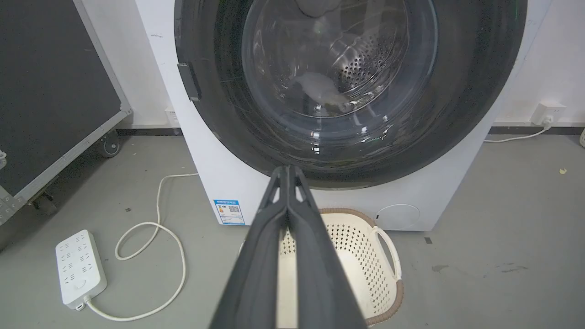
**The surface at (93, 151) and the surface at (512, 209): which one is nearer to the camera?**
The surface at (512, 209)

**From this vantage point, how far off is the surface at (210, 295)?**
54.7 centimeters

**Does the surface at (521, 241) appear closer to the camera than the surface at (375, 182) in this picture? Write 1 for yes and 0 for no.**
0

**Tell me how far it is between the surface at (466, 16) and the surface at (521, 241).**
68.3 centimeters

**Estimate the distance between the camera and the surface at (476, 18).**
27.4 centimeters

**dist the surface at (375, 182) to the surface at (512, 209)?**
59.9 centimeters

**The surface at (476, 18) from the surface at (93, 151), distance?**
142.3 centimeters

